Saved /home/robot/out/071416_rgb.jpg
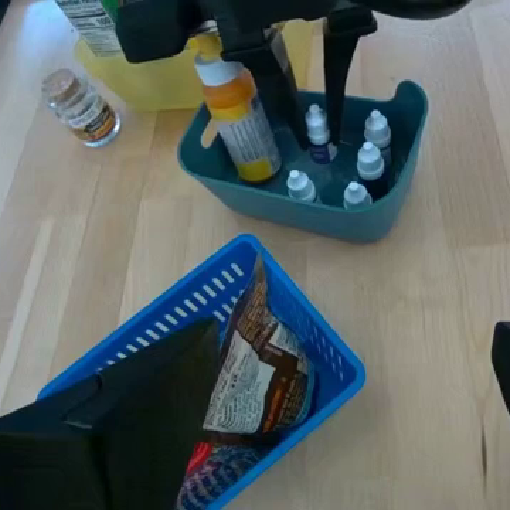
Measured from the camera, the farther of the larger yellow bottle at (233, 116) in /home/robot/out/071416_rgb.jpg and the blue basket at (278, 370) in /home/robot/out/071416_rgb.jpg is the larger yellow bottle.
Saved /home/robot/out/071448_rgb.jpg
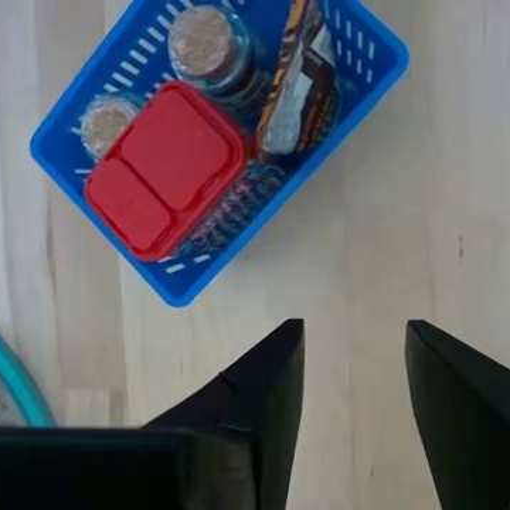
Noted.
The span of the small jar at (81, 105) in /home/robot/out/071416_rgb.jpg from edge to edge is 40mm.
